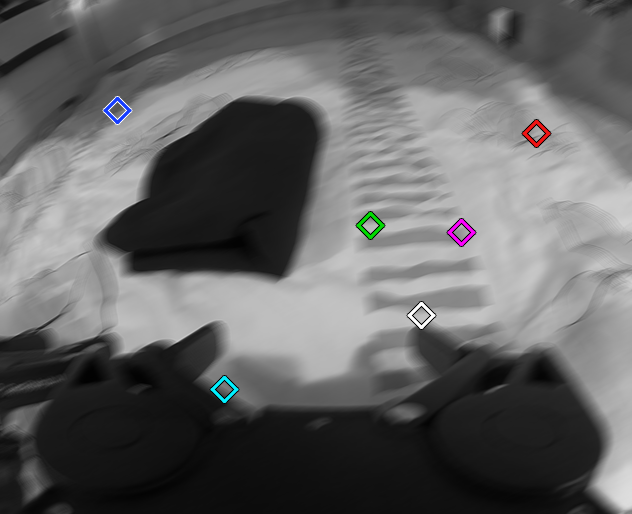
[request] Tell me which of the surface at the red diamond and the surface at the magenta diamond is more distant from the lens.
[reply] the surface at the red diamond
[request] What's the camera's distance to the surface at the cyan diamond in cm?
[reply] 19.5 centimeters
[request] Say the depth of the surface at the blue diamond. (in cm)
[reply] 77.1 centimeters
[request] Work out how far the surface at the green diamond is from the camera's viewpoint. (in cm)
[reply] 26.6 centimeters
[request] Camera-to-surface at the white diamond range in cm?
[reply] 20.7 centimeters
